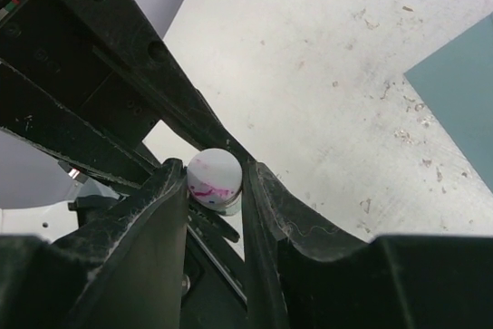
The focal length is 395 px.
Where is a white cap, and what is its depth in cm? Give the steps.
Position in the image: (213, 175)
Endpoints: (214, 147), (214, 211)
Apparent size = 211 - 147 = 64 px
True size: about 2.2 cm
Distance = focal length * true size / apparent size = 395 * 2.2 / 64 = 13.6 cm
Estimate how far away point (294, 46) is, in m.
0.50
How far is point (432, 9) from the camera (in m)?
0.40
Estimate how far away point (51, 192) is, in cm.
78.0
